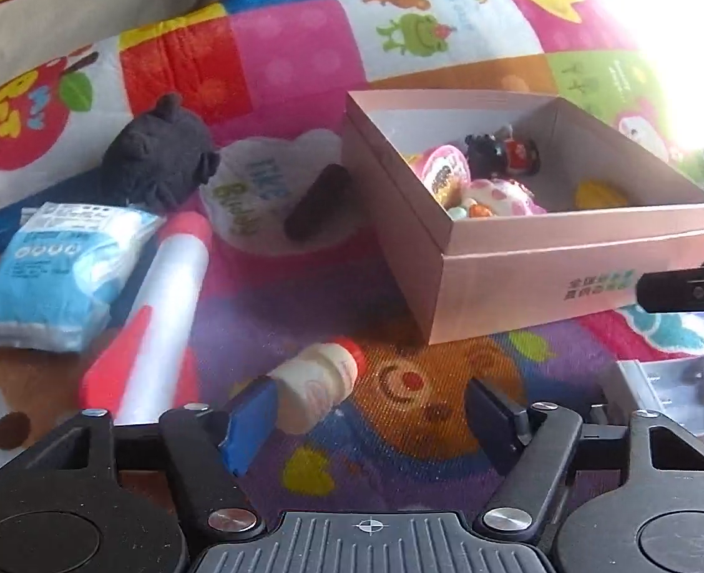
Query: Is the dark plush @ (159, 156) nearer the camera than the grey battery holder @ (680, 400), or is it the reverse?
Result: the grey battery holder
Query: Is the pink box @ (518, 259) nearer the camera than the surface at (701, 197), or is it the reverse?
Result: the pink box @ (518, 259)
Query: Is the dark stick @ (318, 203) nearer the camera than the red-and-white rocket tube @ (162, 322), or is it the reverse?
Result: the red-and-white rocket tube
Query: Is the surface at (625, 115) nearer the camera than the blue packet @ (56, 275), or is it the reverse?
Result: the blue packet @ (56, 275)
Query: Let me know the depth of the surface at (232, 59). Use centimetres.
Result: 34.5cm
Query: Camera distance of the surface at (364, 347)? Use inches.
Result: 8.7in
